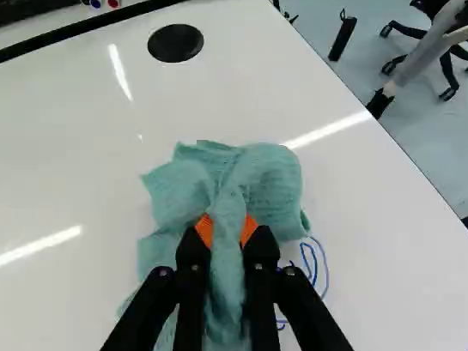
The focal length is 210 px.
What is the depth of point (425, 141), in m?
1.184
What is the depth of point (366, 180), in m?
0.239
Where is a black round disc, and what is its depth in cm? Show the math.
Position in the image: (174, 44)
Opposite edges: (148, 43), (203, 43)
Size in pixels = 203 - 148 = 55 px
Real size ≈ 8.9 cm
Distance from the camera = focal length × real size / size in pixels = 210 × 8.9 / 55 = 34.0 cm
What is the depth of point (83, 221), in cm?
22.6
